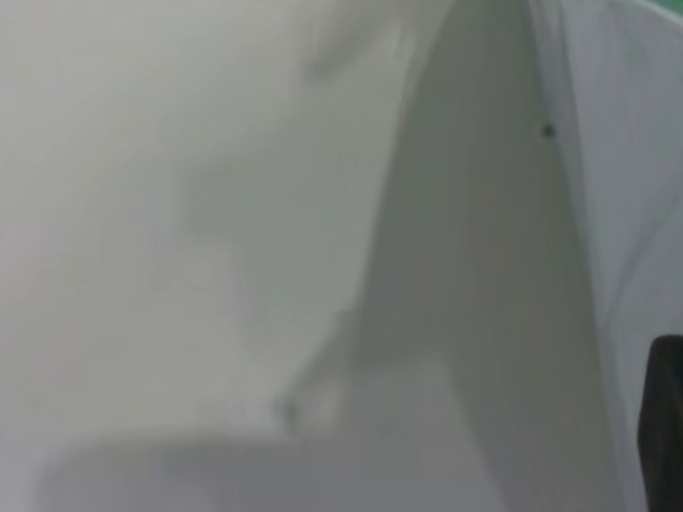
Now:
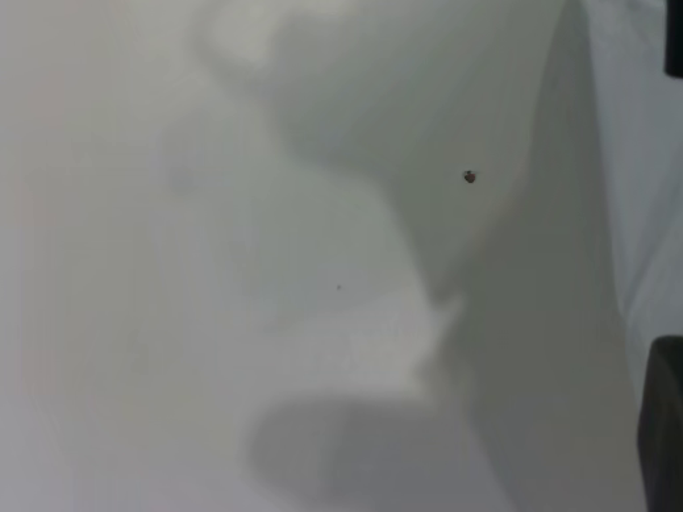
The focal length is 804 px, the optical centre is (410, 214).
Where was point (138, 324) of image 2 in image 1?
[224, 135]
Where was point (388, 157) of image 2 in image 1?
[485, 91]
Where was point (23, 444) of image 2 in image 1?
[82, 191]
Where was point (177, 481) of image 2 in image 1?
[209, 278]
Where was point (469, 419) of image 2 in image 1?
[479, 331]
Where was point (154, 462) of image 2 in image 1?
[194, 255]
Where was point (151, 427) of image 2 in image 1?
[203, 225]
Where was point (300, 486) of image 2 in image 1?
[316, 327]
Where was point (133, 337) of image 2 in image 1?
[215, 144]
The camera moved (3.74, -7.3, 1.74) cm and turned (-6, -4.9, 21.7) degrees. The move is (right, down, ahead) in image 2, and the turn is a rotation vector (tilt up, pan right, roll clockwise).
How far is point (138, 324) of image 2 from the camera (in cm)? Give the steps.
Same point in image 1: (224, 135)
Lens distortion: small
Without the rotation = (224, 135) rotated by (6, 4.9, -21.7) degrees = (260, 115)
Disparity in y = 115 − 324 = -209 px
Pixels from centre = 115 − 214 = -99 px
Depth = (focal length × move down − pixels from centre × move ahead) ÷ disparity = (804 × (-7.3) − (-99) × 1.74) ÷ (-209) = (-5869.2 − (-172.26)) ÷ (-209) = -5696.94 ÷ (-209) = 27.3 cm
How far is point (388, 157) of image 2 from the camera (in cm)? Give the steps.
Same point in image 1: (485, 91)
Lens distortion: small
Without the rotation = (485, 91) rotated by (6, 4.9, -21.7) degrees = (487, -29)
Disparity in y = -29 − 157 = -186 px
Pixels from centre = -29 − 214 = -243 px
Depth = (focal length × move down − pixels from centre × move ahead) ÷ disparity = (804 × (-7.3) − (-243) × 1.74) ÷ (-186) = (-5869.2 − (-422.82)) ÷ (-186) = -5446.38 ÷ (-186) = 29.3 cm
